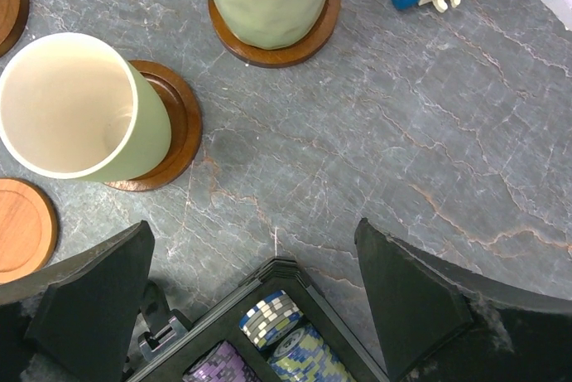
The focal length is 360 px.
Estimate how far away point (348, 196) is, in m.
0.297
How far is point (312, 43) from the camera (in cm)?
29.2
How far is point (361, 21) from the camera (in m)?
0.302
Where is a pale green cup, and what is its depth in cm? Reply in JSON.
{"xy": [74, 104], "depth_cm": 24.8}
